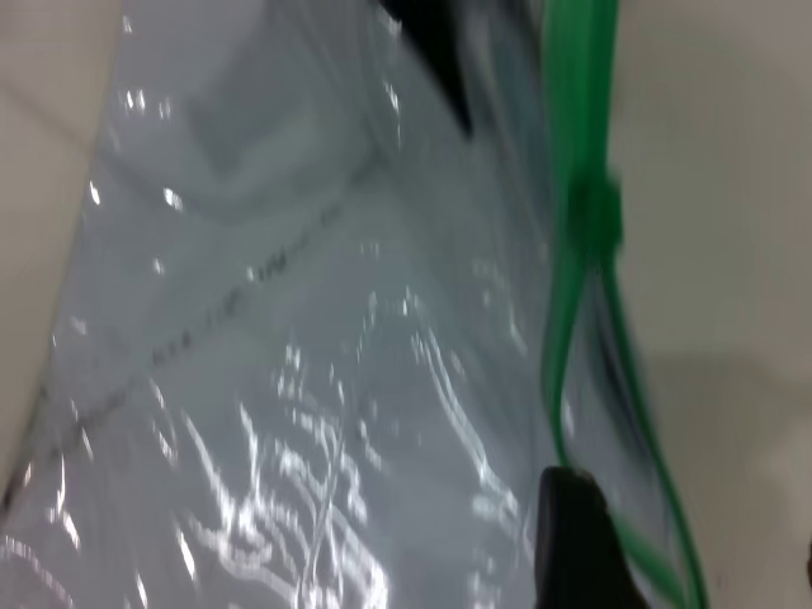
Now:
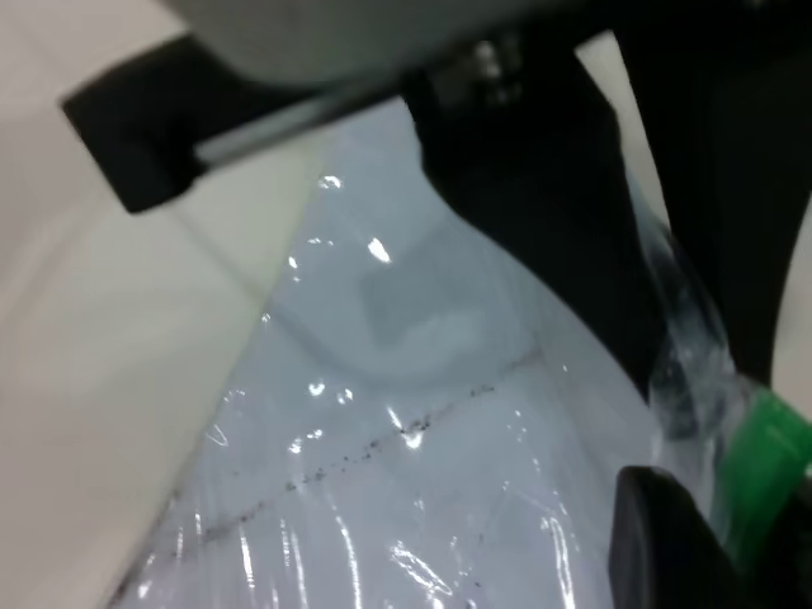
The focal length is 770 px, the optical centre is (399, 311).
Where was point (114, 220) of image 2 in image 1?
out of view
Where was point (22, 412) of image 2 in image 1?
out of view
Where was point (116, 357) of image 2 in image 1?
out of view
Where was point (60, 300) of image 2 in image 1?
out of view
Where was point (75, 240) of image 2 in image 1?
out of view
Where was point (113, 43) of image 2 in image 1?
out of view
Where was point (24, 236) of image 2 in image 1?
out of view
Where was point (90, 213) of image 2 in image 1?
out of view
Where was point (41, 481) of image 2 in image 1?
out of view
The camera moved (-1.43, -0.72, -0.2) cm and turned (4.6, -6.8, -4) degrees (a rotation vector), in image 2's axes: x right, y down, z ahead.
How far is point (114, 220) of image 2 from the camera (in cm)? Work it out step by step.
Same point in image 1: out of view, so can't triangulate
Depth ≈ 31.7 cm
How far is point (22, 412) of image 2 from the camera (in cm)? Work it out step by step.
Same point in image 1: out of view, so can't triangulate
Depth ≈ 30.4 cm
